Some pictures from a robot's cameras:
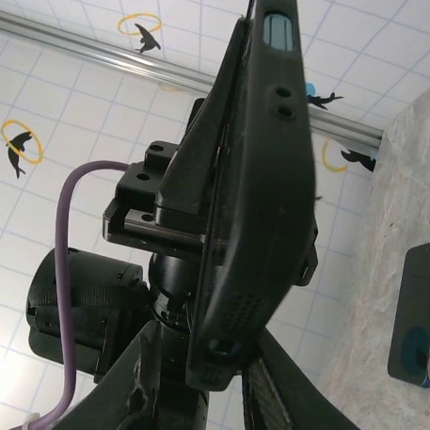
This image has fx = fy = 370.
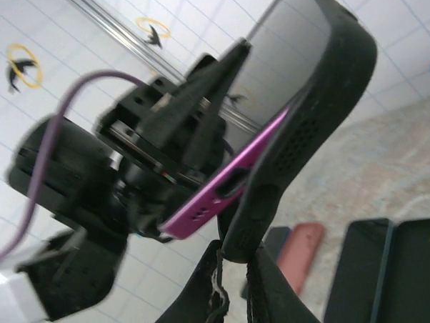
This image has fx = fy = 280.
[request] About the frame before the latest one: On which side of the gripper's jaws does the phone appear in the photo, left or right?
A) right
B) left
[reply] A
